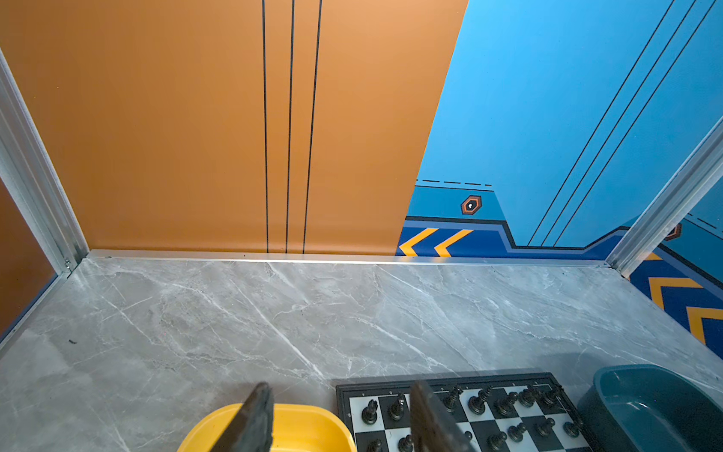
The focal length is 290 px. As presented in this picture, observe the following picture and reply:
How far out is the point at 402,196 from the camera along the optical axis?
569 mm

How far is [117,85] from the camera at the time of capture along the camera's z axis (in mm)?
381

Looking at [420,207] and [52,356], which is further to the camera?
[420,207]

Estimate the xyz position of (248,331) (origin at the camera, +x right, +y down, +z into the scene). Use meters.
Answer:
(-0.168, 0.146, 0.413)

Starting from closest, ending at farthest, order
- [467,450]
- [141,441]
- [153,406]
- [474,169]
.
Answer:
1. [467,450]
2. [141,441]
3. [153,406]
4. [474,169]

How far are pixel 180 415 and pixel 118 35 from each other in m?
0.447

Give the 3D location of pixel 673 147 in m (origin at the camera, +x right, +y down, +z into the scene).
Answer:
(0.625, -0.147, 0.629)

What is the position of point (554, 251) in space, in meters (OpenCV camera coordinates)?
(0.468, 0.059, 0.739)

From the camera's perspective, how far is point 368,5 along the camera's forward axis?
395 millimetres

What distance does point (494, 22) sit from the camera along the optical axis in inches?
17.25

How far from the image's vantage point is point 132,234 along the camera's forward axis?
19.83 inches

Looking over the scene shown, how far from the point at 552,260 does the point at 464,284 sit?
280 millimetres

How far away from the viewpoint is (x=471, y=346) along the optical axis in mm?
469

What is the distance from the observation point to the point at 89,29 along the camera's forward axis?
0.345m

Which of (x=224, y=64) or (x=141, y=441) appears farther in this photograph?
(x=224, y=64)

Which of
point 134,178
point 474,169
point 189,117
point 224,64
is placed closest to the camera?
point 224,64

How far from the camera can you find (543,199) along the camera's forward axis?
0.641m

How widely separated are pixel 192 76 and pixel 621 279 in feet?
3.052

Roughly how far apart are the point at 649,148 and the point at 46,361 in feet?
3.443

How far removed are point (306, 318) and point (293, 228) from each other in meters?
0.181

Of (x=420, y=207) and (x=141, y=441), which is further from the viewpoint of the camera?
(x=420, y=207)

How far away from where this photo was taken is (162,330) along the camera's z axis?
38.6 centimetres

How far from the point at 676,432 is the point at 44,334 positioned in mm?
857
